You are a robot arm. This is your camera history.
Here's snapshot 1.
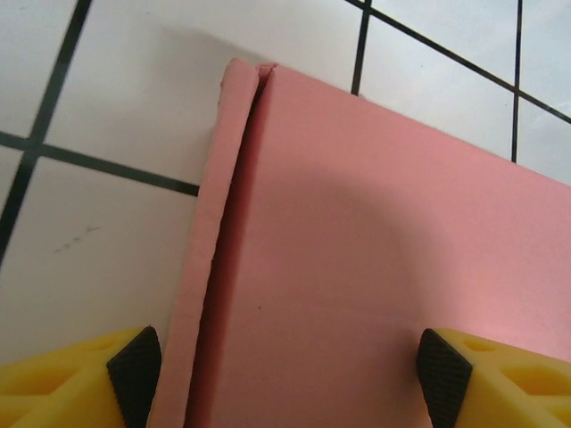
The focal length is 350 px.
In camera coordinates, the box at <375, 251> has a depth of 9.7 cm.
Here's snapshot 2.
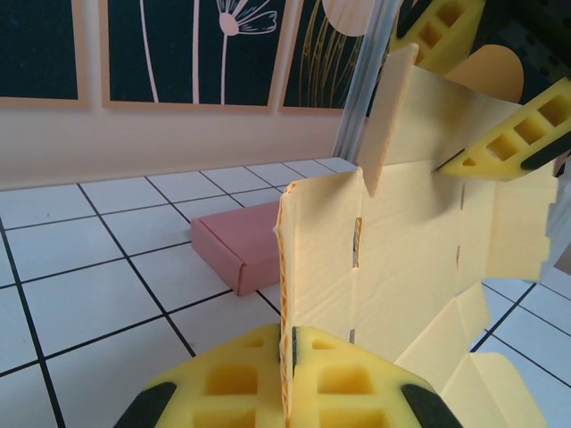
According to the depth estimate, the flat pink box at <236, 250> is 37.8 cm from the camera.
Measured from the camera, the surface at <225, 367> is 7.0 cm away.
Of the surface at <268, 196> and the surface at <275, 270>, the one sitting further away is the surface at <268, 196>.
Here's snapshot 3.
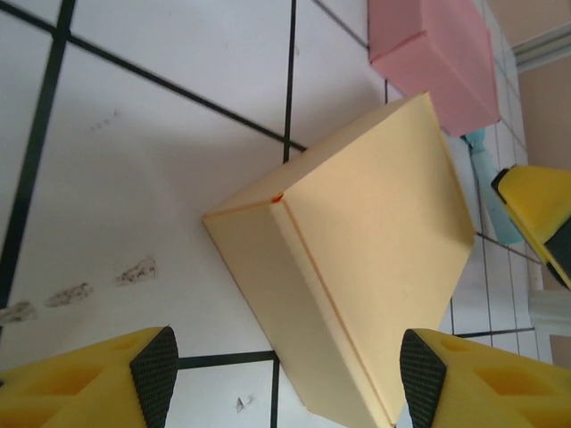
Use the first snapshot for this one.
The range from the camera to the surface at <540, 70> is 20.1 cm.
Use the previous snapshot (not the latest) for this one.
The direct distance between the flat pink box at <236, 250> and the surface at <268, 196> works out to 24.1 cm.
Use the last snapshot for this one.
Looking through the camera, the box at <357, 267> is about 13.1 cm away.
